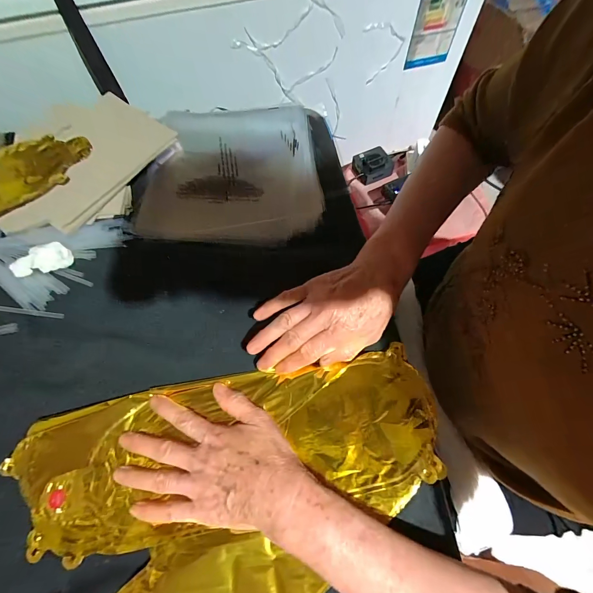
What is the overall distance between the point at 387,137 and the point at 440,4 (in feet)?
0.903

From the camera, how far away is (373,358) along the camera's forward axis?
339 mm

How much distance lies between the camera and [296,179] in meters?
0.429

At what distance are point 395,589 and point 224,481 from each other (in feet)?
0.490

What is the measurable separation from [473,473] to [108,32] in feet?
2.699

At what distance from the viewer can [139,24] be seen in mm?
488

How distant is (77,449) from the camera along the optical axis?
315 millimetres

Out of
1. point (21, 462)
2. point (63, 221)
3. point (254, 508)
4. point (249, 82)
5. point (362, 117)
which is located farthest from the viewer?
point (362, 117)

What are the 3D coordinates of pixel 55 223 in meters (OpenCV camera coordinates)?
(-0.311, -0.094, 0.405)

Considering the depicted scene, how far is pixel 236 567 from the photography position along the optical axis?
27.4 cm

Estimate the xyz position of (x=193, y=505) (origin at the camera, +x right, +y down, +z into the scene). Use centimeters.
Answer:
(-9.2, 18.6, 28.0)

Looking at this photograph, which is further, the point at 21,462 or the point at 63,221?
the point at 63,221

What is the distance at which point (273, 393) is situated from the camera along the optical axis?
1.096 feet

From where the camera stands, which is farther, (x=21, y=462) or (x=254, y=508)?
(x=21, y=462)

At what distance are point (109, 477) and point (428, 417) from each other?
31.8 cm

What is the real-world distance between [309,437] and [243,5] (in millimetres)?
644

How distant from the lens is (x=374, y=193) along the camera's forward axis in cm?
74.6

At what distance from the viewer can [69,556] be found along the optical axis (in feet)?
0.913

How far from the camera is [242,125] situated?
1.515 ft

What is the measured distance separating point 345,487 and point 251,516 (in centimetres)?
9.1

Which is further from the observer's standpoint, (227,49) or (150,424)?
(227,49)

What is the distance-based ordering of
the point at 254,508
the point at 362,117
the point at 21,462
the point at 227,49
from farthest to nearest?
the point at 362,117 > the point at 227,49 > the point at 21,462 > the point at 254,508

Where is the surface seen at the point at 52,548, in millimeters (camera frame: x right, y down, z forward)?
(-218, 225, 280)
